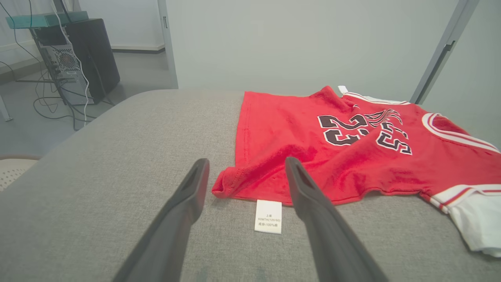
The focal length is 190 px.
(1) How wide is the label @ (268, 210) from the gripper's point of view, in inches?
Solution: 1.0 inches.
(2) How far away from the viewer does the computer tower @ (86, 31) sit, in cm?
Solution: 84.9 centimeters.
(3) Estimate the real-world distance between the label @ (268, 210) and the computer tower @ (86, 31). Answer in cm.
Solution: 115.1 centimeters.
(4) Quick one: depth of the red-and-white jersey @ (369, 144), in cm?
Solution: 25.1 centimeters.
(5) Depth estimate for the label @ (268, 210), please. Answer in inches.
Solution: 7.7 inches.
